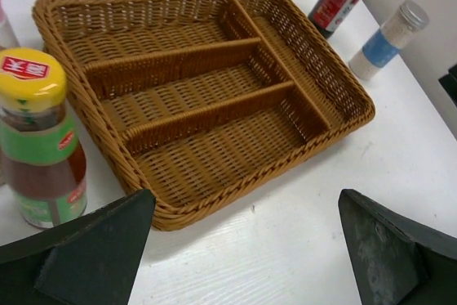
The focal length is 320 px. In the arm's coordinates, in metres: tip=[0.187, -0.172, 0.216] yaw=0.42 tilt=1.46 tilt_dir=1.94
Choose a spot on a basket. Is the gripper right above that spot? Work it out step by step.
Basket: at (206, 91)
Spot straight below the gripper: (159, 283)
Offset right in the image ≈ 0.021 m
Offset up in the image ≈ 0.253 m
Image right, in the arm's axes = (cos(yaw), sin(yaw)) = (cos(0.42), sin(0.42)) = (0.913, 0.408)
Image up, in the arm's axes = (-sin(yaw), cos(yaw)) = (-0.408, 0.913)
Move = offset right × image right + offset up × image up = 0.021 × (0.913, 0.408) + 0.253 × (-0.408, 0.913) = (-0.084, 0.240) m
Goal = tip + move = (0.187, -0.172) + (-0.084, 0.240) = (0.103, 0.068) m
Distance to move = √((-0.084)² + 0.240²) = 0.254 m
Lined up (within 0.02 m)? 0.254 ≥ 0.02, so no
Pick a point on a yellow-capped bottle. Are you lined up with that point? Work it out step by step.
Yellow-capped bottle: at (44, 164)
Spot straight below the gripper: (159, 283)
Offset right in the image ≈ -0.101 m
Offset up in the image ≈ 0.037 m
Image right, in the arm's axes = (cos(yaw), sin(yaw)) = (cos(0.42), sin(0.42)) = (0.913, 0.408)
Image up, in the arm's axes = (-sin(yaw), cos(yaw)) = (-0.408, 0.913)
Move = offset right × image right + offset up × image up = -0.101 × (0.913, 0.408) + 0.037 × (-0.408, 0.913) = (-0.107, -0.007) m
Goal = tip + move = (0.187, -0.172) + (-0.107, -0.007) = (0.080, -0.179) m
Distance to move = √((-0.107)² + (-0.007)²) = 0.107 m
Lined up (within 0.02 m)? 0.107 ≥ 0.02, so no
